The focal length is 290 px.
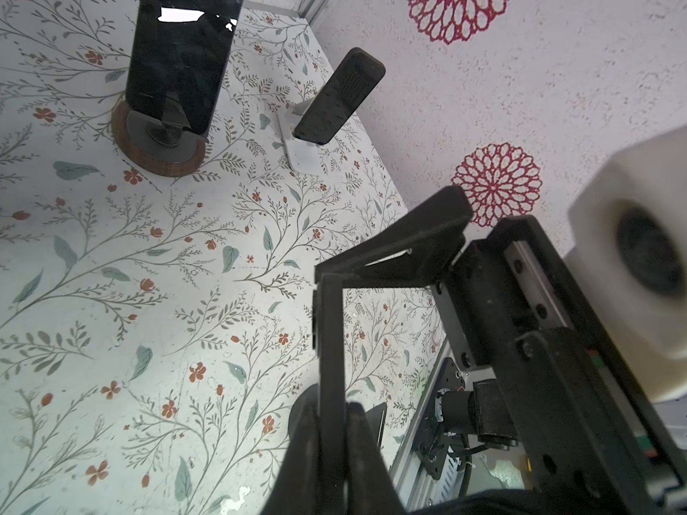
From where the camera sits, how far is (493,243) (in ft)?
0.47

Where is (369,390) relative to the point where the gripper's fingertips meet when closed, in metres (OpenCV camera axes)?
(0.041, 0.136, 0.340)

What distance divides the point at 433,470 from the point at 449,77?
0.67 meters

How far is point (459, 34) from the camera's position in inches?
21.71

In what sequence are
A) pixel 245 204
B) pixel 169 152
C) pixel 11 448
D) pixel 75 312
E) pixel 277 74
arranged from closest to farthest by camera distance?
1. pixel 11 448
2. pixel 75 312
3. pixel 169 152
4. pixel 245 204
5. pixel 277 74

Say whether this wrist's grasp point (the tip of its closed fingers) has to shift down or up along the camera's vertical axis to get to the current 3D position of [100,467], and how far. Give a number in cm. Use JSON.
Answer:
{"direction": "down", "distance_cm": 10.3}

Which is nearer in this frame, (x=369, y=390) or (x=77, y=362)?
(x=77, y=362)

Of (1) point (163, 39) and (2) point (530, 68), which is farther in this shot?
(2) point (530, 68)

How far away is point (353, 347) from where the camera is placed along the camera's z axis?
1.427 feet

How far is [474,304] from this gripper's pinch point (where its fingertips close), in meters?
0.10

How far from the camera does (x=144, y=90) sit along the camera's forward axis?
25.3 cm

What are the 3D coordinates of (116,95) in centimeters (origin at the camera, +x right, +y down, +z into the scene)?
(-25.1, -16.8, 30.8)

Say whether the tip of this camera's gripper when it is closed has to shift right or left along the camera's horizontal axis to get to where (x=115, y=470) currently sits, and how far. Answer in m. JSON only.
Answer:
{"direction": "left", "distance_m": 0.177}

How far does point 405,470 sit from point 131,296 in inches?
16.80

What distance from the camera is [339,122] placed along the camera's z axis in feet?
1.48

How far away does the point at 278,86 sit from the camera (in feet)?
1.63

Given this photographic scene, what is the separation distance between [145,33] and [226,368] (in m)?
0.30

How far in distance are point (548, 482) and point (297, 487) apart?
0.10m

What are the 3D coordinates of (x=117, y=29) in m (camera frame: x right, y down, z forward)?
(-0.268, -0.254, 0.331)

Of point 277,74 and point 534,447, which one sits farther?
point 277,74

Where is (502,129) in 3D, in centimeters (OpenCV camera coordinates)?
(31.5, -23.9, 58.1)

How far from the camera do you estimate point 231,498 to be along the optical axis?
274 millimetres

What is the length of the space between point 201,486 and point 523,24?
76.1 cm

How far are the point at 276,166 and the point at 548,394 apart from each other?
0.42 meters

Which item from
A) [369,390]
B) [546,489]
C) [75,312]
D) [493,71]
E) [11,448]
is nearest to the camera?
[546,489]

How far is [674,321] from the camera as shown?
0.205 ft

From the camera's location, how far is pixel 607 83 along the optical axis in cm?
48.1
